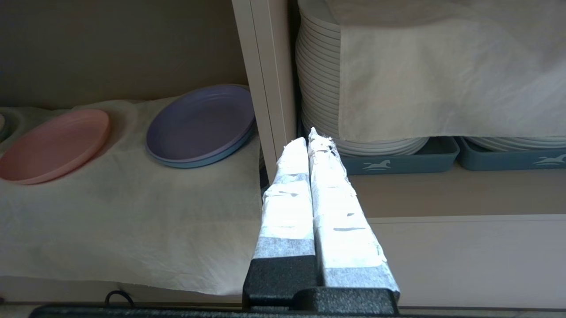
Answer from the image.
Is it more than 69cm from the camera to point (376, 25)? no
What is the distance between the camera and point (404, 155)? around 41.5cm
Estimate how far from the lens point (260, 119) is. around 28.7cm
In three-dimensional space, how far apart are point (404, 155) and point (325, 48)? around 19.5cm
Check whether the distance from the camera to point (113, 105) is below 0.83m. yes
